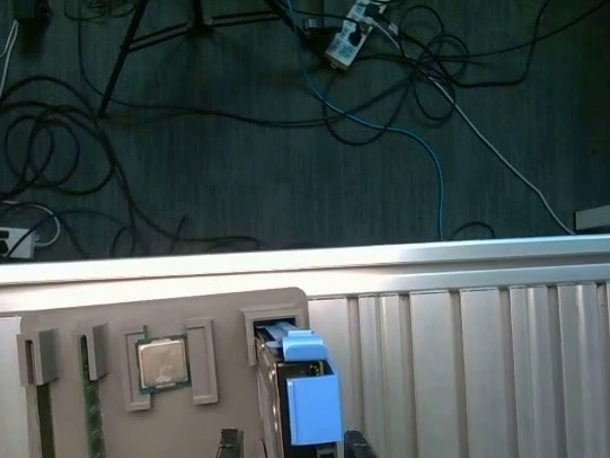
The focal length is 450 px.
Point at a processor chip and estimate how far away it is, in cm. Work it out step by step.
Pixel: (162, 355)
Opposite edges: (160, 339), (165, 388)
Apparent size = √((165 - 160)² + (388 - 339)²) = 49 px
Actual size ≈ 3.5 cm
Depth = focal length · actual size / apparent size = 450 · 3.5 / 49 = 32.1 cm
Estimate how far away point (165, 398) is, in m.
0.318
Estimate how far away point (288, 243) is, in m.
1.164
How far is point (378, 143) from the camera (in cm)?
118.6
